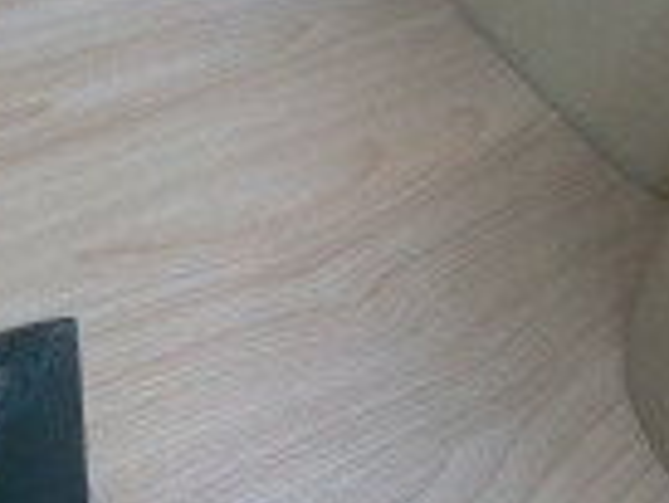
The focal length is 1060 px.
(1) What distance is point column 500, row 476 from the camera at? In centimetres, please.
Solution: ~23.3 cm
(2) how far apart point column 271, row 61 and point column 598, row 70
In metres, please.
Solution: ~0.101 m
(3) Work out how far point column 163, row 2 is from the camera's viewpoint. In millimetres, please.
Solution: ~356 mm
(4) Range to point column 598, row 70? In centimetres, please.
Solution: ~32.8 cm
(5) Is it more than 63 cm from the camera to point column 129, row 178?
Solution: No
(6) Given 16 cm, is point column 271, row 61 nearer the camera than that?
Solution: No
